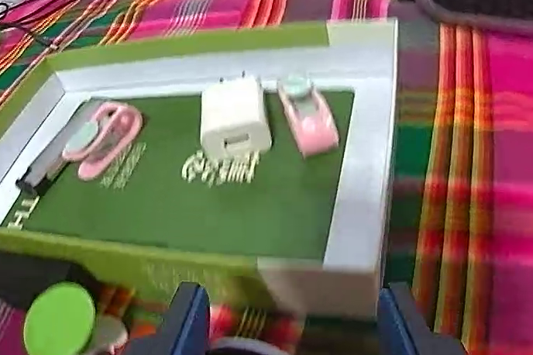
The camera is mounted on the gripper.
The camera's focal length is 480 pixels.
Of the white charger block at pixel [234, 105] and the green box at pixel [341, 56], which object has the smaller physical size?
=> The white charger block.
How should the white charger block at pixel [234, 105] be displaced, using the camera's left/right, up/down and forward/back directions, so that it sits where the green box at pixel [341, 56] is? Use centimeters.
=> Right: 5.5 centimetres, up: 3.0 centimetres, forward: 2.0 centimetres.
